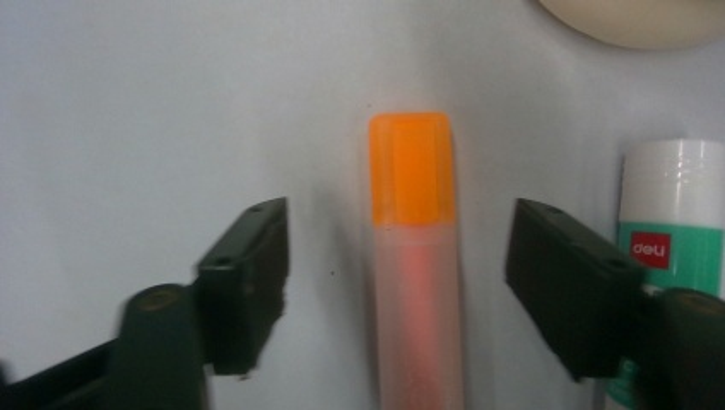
> What is the depth value of pixel column 82, row 117?
0.128 m.
> When you look at this photo, can you tell me which of the two, the orange highlighter @ column 414, row 257 or pixel column 559, row 347, is positioned farther away from the camera that took it?
The orange highlighter @ column 414, row 257.
> Range to pixel column 619, row 202?
0.130 m.
> how far away is the orange highlighter @ column 414, row 257 from the glue stick @ column 671, row 231
0.075 m.
> From this vantage point, how far off is the glue stick @ column 671, row 231?
0.107 m.
